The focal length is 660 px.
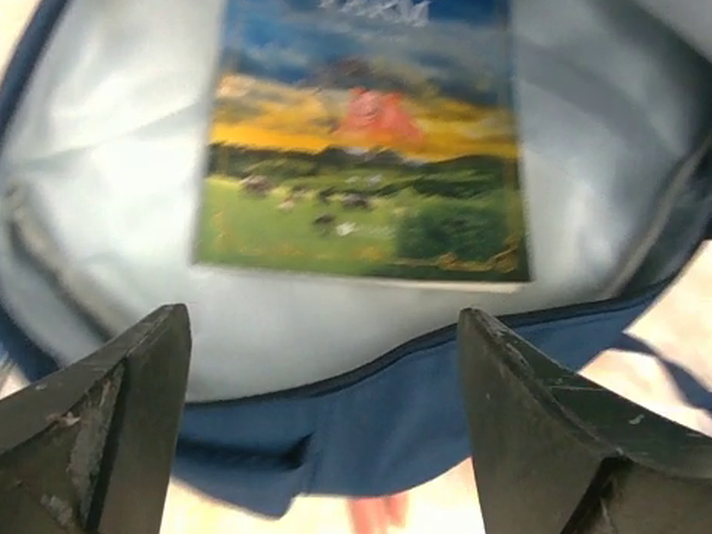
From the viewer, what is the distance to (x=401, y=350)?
0.915 ft

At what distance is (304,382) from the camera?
27.6 centimetres

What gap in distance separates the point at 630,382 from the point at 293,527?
7.78 inches

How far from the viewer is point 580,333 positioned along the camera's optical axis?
0.291m

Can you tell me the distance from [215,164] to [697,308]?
28.8 cm

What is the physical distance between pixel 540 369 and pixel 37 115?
0.225 metres

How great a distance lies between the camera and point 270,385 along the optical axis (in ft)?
0.896

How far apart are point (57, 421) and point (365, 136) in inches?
9.46

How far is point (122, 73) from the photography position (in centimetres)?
27.1

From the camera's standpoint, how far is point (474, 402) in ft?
0.437

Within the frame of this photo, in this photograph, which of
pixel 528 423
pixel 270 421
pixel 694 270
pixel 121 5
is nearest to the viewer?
pixel 528 423

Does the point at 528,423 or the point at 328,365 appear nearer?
the point at 528,423

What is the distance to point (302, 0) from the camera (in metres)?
0.309

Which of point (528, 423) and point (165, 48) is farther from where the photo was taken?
point (165, 48)

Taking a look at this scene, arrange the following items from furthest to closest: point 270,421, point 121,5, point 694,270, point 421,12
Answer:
point 694,270 > point 421,12 > point 121,5 > point 270,421

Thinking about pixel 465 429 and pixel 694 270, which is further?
pixel 694 270

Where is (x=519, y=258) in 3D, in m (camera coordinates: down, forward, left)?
(-0.004, 0.308, -0.074)

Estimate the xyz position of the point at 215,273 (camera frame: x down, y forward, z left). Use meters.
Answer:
(0.003, 0.276, 0.060)

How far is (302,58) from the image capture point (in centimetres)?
30.3

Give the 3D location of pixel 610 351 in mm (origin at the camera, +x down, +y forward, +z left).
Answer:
(46, 369, -138)

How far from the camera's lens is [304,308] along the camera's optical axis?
0.925 ft

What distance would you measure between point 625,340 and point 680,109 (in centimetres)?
13.0

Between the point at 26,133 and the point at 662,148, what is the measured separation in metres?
0.312
